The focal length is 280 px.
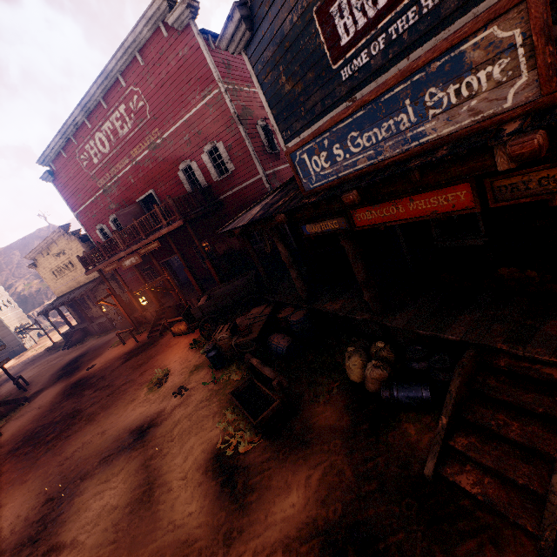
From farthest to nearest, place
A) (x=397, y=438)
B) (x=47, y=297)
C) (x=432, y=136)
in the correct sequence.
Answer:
(x=47, y=297) > (x=397, y=438) > (x=432, y=136)

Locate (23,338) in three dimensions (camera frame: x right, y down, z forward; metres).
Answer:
(-33.42, 7.91, 36.44)

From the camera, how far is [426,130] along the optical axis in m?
3.07

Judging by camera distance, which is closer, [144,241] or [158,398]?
[158,398]

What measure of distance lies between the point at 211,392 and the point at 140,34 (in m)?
15.3

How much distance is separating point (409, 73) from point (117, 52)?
52.4 feet

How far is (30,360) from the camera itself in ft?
91.0

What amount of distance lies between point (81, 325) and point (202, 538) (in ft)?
93.1

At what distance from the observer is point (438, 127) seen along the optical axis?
2971mm

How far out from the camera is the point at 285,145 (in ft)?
25.9

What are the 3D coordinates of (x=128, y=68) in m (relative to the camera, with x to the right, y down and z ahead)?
(-7.32, -10.25, 13.59)

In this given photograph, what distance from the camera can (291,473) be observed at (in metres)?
4.70

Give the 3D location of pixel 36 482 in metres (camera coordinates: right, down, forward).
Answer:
(-6.89, 5.80, 7.92)

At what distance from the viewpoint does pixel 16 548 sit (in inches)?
235

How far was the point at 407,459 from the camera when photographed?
13.4 ft

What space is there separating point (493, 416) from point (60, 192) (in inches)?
1039

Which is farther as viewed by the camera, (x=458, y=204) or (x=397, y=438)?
(x=397, y=438)

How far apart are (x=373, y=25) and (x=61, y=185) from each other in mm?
23084

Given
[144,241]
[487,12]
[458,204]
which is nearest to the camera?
[487,12]

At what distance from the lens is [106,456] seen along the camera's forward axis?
7500mm

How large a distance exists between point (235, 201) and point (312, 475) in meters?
12.8

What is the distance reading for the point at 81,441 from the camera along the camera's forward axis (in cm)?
883
